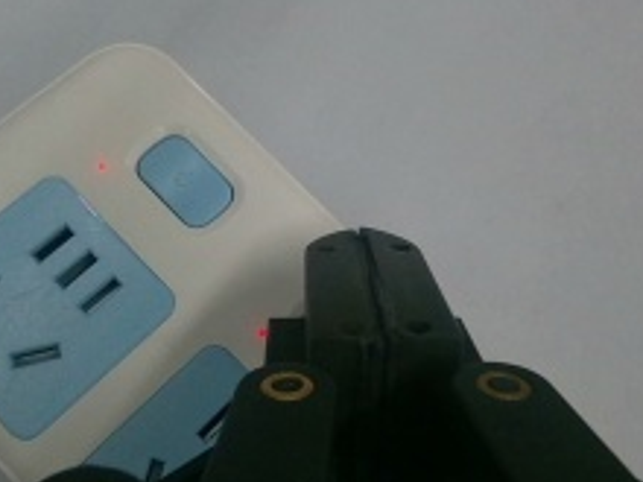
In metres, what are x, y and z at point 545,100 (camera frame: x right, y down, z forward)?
(0.058, -0.037, 0.168)

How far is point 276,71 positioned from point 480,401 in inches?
4.44

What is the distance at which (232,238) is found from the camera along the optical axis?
11.7 centimetres

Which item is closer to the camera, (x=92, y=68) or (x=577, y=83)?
(x=92, y=68)

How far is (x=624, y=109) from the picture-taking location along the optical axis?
171 mm

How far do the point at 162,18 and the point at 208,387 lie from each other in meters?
0.10

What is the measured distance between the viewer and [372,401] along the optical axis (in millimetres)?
77

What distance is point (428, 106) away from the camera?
0.16 metres

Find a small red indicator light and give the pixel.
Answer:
[264, 331]

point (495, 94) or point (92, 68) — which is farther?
point (495, 94)

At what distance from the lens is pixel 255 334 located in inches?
4.43

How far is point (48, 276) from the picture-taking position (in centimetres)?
10.8

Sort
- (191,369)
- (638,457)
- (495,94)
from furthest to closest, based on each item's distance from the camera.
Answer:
(495,94)
(638,457)
(191,369)

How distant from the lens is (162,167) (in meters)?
0.12

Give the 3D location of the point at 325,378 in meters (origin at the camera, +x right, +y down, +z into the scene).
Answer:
(0.000, 0.015, 0.071)

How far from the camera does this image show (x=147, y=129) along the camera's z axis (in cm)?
12.0

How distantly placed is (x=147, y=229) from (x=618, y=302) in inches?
4.42

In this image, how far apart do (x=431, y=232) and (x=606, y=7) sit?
0.09 metres
